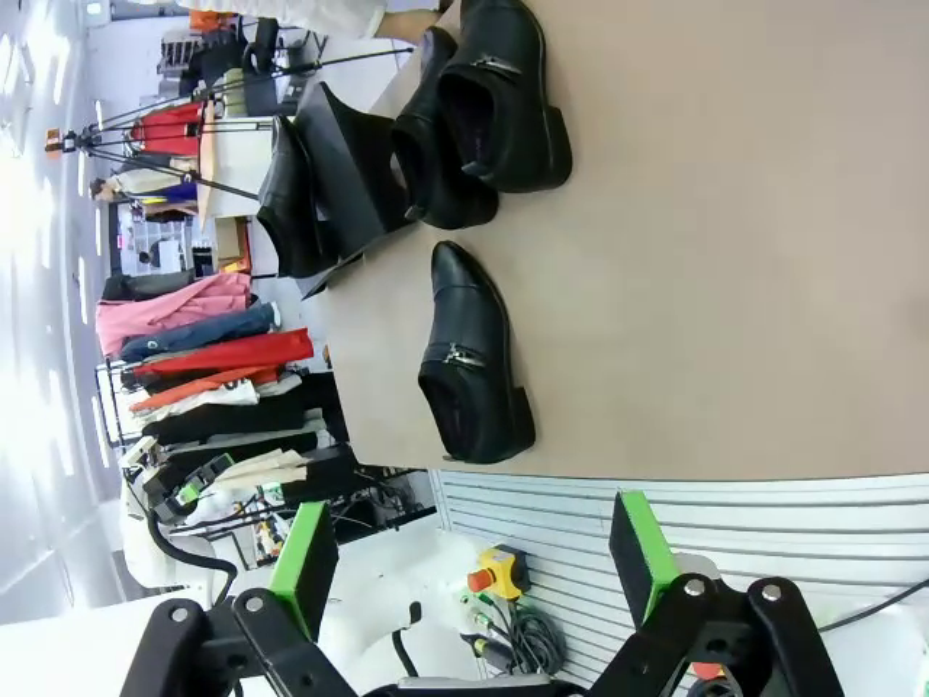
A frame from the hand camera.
[request] A rangefinder aimed at the shoe at pixel (482,414) accidentally measured the red button at pixel (482,580) instead. Is the resulting reading for the shoe at pixel (482,414) too low or too high?
[reply] Too high.
[request] If this image loads line by line from the bottom up, which of the shoe at pixel (482,414) or the red button at pixel (482,580) appears on screen first?
[reply] The red button.
[request] If the gripper traveled in a straight line from the camera to each object, which trip would be shorter, the red button at pixel (482,580) or the shoe at pixel (482,414)?
[reply] The shoe.
